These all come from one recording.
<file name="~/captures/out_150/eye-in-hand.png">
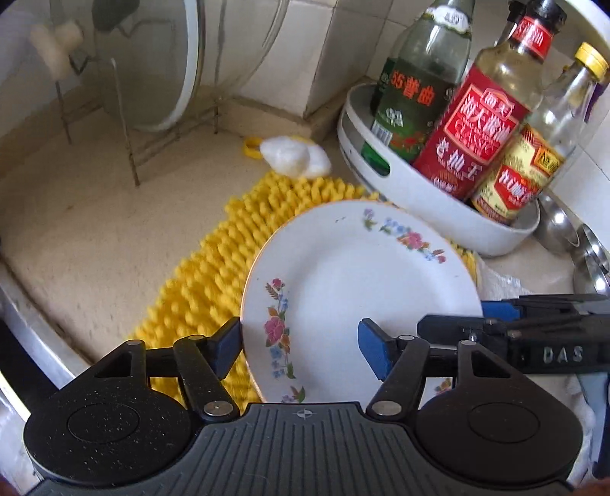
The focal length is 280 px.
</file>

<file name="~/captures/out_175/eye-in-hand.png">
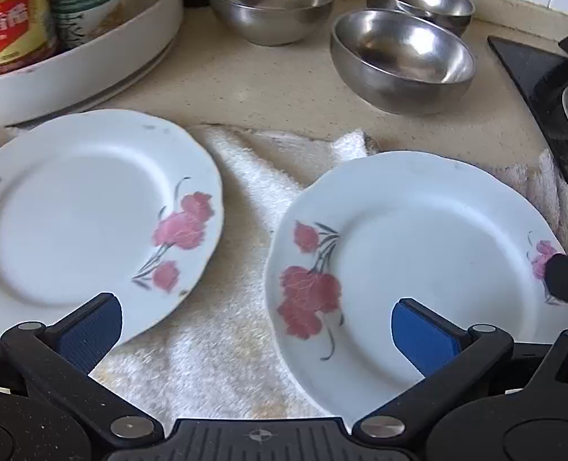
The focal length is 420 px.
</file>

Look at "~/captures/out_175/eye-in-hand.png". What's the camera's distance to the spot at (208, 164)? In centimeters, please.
Roughly 24.6 centimeters
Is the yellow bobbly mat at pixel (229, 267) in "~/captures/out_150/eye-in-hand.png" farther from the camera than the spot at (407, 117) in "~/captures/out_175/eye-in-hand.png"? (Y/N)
N
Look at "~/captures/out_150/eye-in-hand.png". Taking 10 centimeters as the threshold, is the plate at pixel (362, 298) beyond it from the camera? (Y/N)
Y
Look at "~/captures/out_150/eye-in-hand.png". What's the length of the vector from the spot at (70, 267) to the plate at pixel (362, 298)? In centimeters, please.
Roughly 21.9 centimeters
